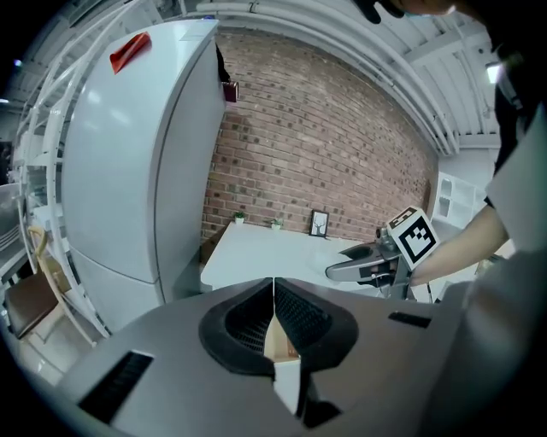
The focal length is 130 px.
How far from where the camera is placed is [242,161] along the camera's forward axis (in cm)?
79.2

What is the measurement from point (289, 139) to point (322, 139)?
26.5cm

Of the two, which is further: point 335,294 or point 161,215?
point 161,215

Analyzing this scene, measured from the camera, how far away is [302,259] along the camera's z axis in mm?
570

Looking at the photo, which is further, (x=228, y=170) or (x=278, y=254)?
(x=228, y=170)

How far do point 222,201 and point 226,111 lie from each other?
0.618 meters

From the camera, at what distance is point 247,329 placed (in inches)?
2.73

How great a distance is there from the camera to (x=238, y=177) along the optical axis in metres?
0.812

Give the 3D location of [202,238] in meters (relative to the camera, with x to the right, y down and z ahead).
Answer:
(-0.495, 0.151, 0.863)

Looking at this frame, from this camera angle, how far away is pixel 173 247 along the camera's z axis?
0.418m

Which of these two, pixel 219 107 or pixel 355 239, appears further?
pixel 355 239

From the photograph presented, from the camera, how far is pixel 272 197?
88.3 cm

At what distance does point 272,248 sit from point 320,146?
2.652 ft

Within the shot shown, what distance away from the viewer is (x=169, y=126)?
0.786 ft

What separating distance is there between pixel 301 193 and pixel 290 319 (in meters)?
0.891

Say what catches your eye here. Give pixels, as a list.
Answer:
- large white fridge (128, 161)

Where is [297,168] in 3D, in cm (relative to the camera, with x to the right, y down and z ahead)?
(17.8, -34.5, 86.5)

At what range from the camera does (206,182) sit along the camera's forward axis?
2.339 feet
